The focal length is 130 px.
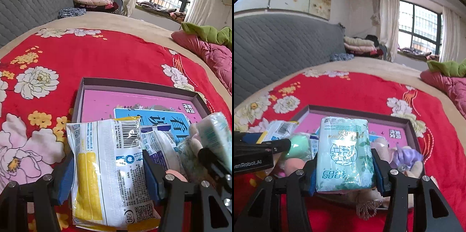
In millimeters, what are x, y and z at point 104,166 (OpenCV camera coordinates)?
(-9, 40, 96)

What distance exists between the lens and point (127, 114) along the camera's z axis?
232 mm

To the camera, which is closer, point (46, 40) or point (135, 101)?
point (135, 101)

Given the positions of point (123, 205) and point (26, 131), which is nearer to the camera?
point (123, 205)

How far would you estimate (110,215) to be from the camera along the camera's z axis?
74 mm

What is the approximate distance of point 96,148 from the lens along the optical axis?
0.103m

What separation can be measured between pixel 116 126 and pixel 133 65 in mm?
287

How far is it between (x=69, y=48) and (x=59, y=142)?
310 millimetres

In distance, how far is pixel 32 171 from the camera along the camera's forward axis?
4.86 inches

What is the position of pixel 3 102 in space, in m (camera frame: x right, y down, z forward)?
(-0.211, -0.028, 0.171)

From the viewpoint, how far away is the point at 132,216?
0.247 ft

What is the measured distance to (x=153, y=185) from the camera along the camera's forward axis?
0.238ft

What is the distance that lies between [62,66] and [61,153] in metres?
0.217

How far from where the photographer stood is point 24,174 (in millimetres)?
115

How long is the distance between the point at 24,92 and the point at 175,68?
47.1 centimetres

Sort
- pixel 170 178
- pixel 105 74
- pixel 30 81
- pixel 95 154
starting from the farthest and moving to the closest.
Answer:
pixel 105 74 > pixel 30 81 > pixel 95 154 > pixel 170 178

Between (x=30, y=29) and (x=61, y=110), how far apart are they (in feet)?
2.302

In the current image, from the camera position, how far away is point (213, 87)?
1.435ft

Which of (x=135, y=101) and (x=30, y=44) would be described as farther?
(x=30, y=44)

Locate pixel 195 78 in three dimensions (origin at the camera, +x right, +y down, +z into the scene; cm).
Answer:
(31.3, -14.5, 41.5)

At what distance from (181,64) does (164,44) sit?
0.297 m

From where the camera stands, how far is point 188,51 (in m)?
0.766

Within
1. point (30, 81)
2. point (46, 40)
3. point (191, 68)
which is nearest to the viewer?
point (30, 81)
